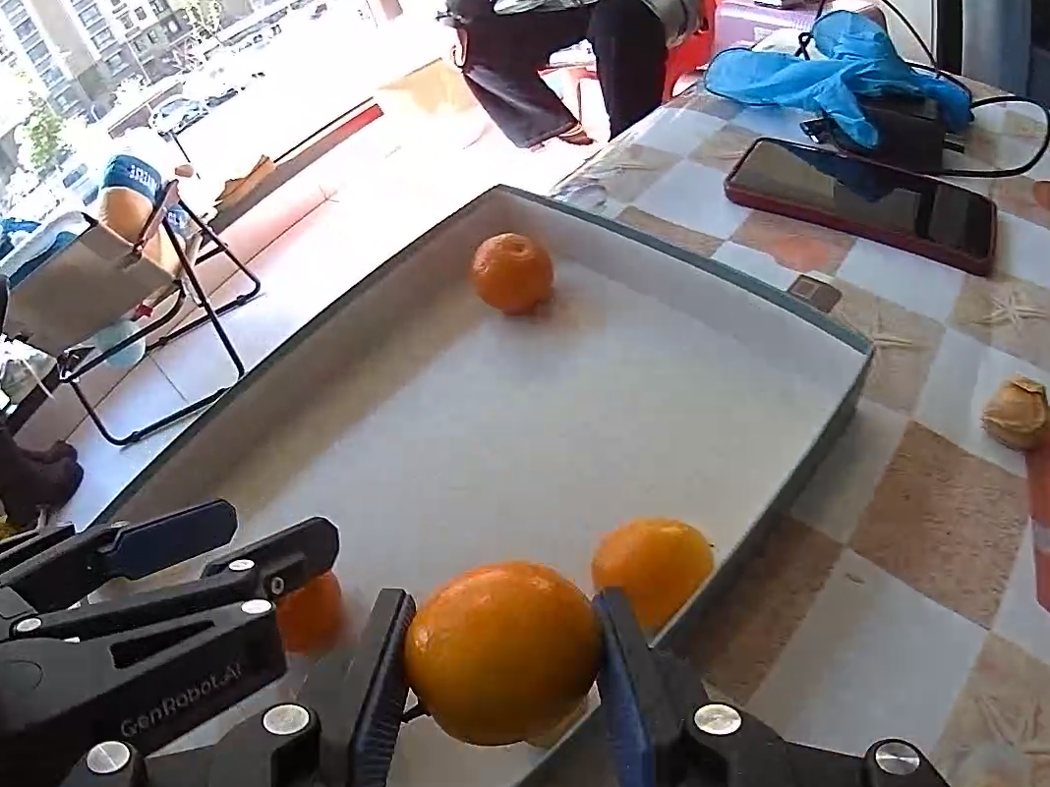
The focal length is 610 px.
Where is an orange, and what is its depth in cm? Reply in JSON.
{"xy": [504, 644], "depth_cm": 9.6}
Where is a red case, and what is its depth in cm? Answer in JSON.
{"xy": [739, 196], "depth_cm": 30.1}
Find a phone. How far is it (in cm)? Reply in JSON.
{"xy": [930, 218], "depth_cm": 24.9}
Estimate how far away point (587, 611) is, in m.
0.106
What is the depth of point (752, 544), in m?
0.176
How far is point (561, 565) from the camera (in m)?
0.203
